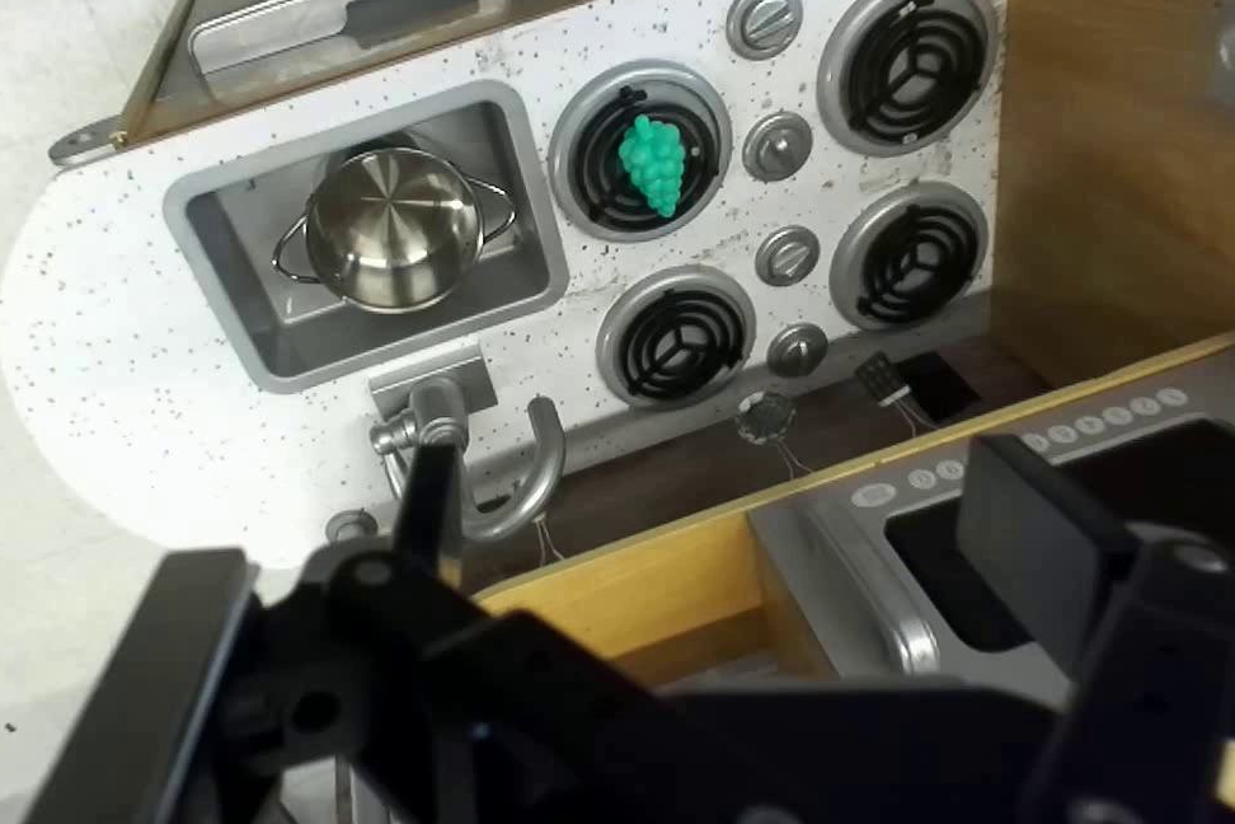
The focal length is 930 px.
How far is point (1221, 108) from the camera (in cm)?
52.1
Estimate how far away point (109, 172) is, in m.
0.601
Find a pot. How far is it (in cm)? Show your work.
Pixel: (393, 228)
Edges: (313, 192), (467, 270)
Size in the image = √((467 - 313)² + (270 - 192)²) = 173 px
Actual size ≈ 12.7 cm
Distance = focal length · actual size / size in the image = 930 · 12.7 / 173 = 68.3 cm
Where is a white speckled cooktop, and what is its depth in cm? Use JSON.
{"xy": [217, 463], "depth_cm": 74.5}
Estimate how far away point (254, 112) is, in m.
0.600
